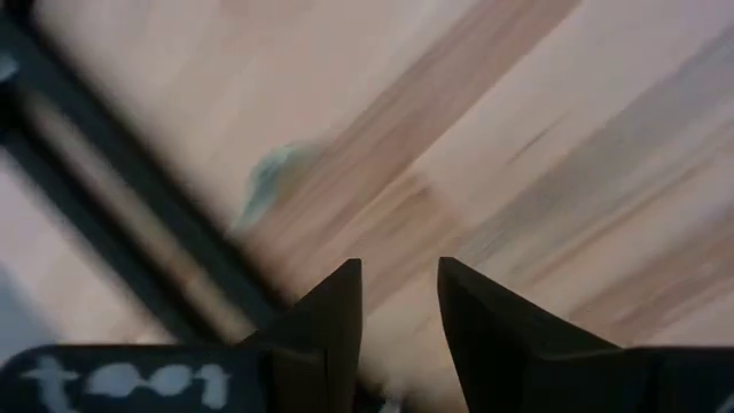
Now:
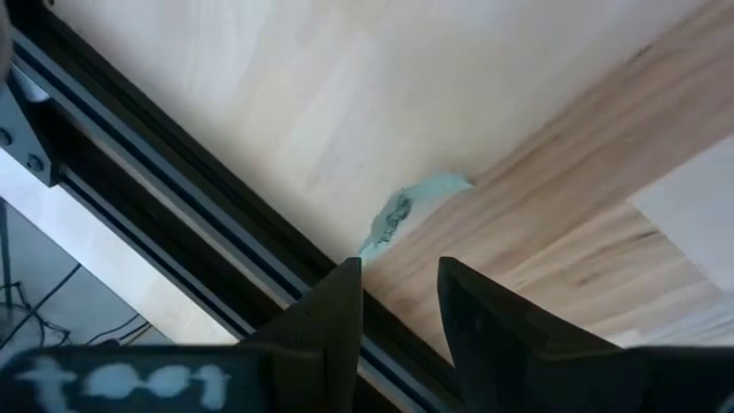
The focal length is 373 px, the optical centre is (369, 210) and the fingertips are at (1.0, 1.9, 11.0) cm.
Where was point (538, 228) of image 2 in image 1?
[362, 189]
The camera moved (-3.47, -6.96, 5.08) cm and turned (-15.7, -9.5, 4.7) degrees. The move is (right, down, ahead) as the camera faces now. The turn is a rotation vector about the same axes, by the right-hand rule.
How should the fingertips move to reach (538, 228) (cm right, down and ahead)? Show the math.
In image 1: (362, 189)
Lens distortion: small
With the camera's turn undone = (362, 189) rotated by (15.7, 9.5, -4.7) degrees = (420, 79)
Shift in y = 79 - 228 = -149 px
Pixels from centre = 79 - 210 = -131 px
Depth = (focal length * move down - pixels from centre * move ahead) / shift = (373 * (-6.96) - (-131) * 5.08) / (-149) = (-2596.08 - (-665.48)) / (-149) = -1930.6 / (-149) = 13.0 cm
Right of the camera = (x - centre x) * depth / focal length = (538 - 369) * 13.0 / 373 = 5.9 cm
Down from the camera = (y - centre y) * depth / focal length = (228 - 210) * 13.0 / 373 = 0.6 cm
From the fingertips = (right, down, depth) - fingertips = (5.9, 0.6, 13.0) - (1.0, 1.9, 11.0) = (4.9, -1.3, 2.0) cm
Between the fingers? no
